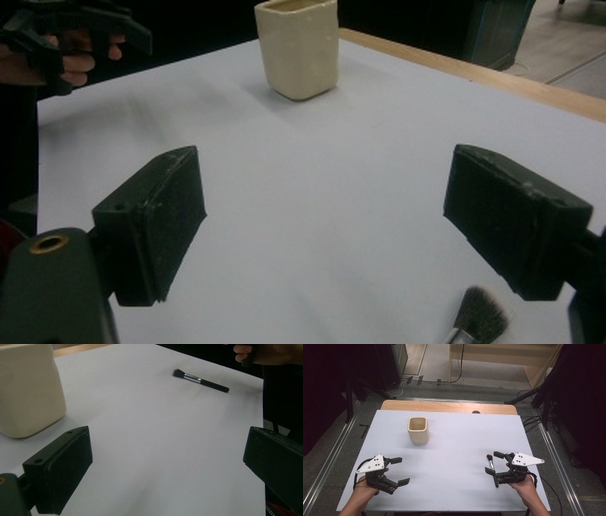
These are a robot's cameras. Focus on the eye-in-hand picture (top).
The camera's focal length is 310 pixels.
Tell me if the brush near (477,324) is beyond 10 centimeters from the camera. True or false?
true

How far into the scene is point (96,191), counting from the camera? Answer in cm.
29.7

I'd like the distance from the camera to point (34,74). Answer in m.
0.340

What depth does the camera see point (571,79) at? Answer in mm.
1808

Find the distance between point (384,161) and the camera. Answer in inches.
11.5

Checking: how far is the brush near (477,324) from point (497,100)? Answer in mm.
290

